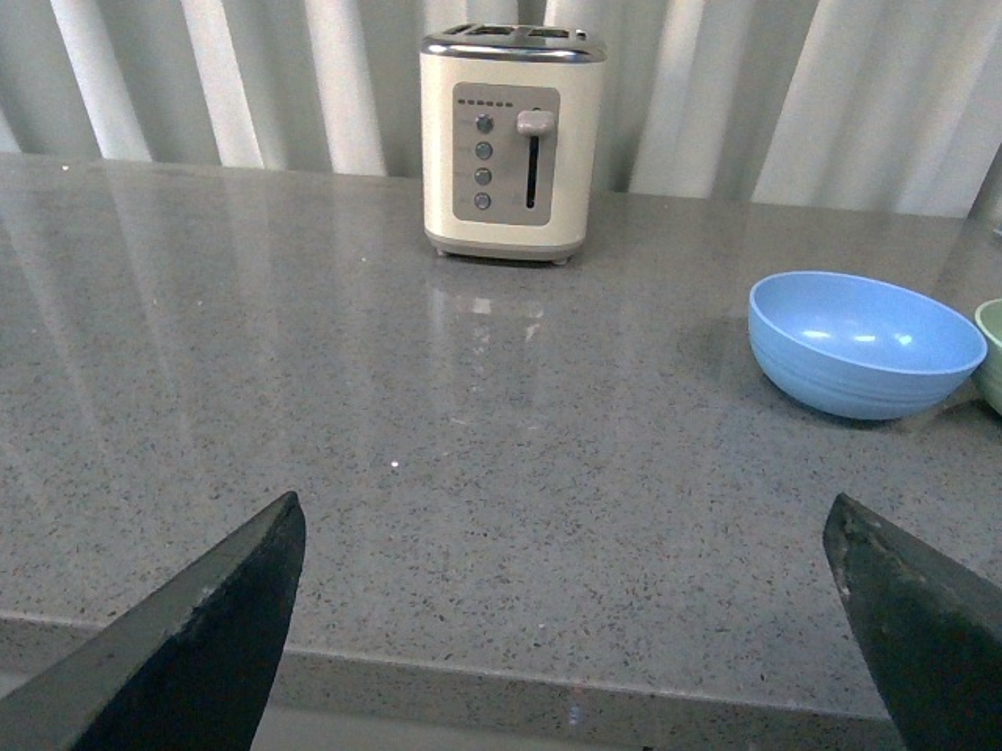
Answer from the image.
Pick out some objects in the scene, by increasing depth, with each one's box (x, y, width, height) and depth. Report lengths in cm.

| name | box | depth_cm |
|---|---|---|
| green bowl | [972, 299, 30, 116] | 37.8 |
| blue bowl | [748, 271, 238, 148] | 43.3 |
| cream toaster | [420, 23, 186, 240] | 49.0 |
| white curtain | [0, 0, 1002, 224] | 71.5 |

